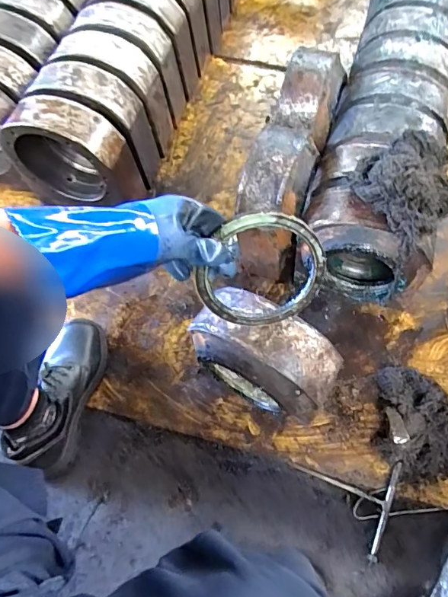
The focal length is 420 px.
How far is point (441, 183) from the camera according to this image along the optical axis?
0.671 metres

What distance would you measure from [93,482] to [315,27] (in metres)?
1.308

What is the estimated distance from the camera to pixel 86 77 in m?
0.864

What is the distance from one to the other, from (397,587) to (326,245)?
55.0 centimetres

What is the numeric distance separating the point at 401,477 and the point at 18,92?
1027 millimetres

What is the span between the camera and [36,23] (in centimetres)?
97.6

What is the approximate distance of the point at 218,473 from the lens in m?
0.738

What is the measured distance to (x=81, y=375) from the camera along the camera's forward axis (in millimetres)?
753

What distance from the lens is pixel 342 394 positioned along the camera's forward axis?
75.7 cm

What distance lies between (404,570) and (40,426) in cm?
61.6

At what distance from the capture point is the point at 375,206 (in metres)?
0.636

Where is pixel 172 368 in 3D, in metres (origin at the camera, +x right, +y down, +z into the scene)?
(-0.092, 0.135, 0.828)

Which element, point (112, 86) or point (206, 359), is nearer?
point (206, 359)

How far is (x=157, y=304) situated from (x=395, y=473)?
550mm

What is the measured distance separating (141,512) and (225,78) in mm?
1080

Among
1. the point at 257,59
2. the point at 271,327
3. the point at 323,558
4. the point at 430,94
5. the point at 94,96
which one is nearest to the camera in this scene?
the point at 271,327

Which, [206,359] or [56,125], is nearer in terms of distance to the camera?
[206,359]

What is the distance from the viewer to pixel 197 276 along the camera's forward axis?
1.693 ft

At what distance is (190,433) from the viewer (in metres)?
0.767

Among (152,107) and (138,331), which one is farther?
(152,107)

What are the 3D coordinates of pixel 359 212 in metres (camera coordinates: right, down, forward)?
(0.218, -0.135, 0.655)

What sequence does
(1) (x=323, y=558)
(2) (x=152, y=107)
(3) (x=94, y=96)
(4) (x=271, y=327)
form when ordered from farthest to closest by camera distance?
(2) (x=152, y=107) → (3) (x=94, y=96) → (1) (x=323, y=558) → (4) (x=271, y=327)

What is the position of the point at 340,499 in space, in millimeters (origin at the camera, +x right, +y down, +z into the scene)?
(200, 339, 687)
